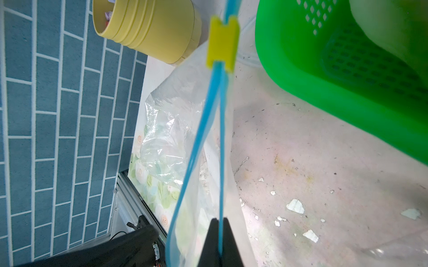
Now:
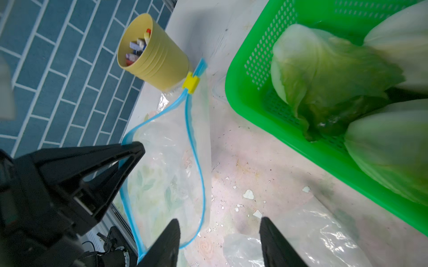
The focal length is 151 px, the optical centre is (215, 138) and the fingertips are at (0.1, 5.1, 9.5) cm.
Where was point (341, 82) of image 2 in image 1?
out of view
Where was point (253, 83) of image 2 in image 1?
[308, 21]
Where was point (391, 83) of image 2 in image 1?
out of view
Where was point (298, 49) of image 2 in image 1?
out of view
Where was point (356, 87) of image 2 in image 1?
out of view
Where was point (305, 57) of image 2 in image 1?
out of view
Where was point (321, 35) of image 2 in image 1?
out of view
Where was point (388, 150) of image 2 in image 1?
out of view
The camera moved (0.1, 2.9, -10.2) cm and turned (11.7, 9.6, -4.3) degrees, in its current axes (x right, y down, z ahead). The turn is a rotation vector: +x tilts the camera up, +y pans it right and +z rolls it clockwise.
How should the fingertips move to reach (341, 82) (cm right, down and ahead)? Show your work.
In image 1: out of view, so can't triangulate
Depth: about 17.1 cm
Right of the camera: about 14.2 cm
Down from the camera: about -6.0 cm
Offset = (right, down, depth) - fingertips = (14.2, -6.0, 17.1) - (0.1, 5.1, 9.5) = (14.1, -11.1, 7.6) cm
Would closing now pinch that exact spot? no
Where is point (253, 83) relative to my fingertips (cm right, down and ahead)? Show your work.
In image 1: (308, 21)
Lens distortion: small
Corrected for the turn = (308, 21) rotated by (-11.7, -9.6, 4.3) degrees = (274, 76)
Parallax in x = 274 - 253 = 21 px
Pixels from centre = 274 - 215 = 59 px
Depth = (focal length * move right - pixels from centre * move ahead) / parallax = (151 * 0.1 - 59 * (-10.2)) / 21 = (15.1 - (-601.8)) / 21 = 616.9 / 21 = 29.4 cm
Right of the camera: about 7.4 cm
Down from the camera: about -10.1 cm
Offset = (right, down, depth) - fingertips = (7.4, -10.1, 29.4) - (0.1, 5.1, 9.5) = (7.3, -15.2, 19.9) cm
Would closing now pinch that exact spot? no
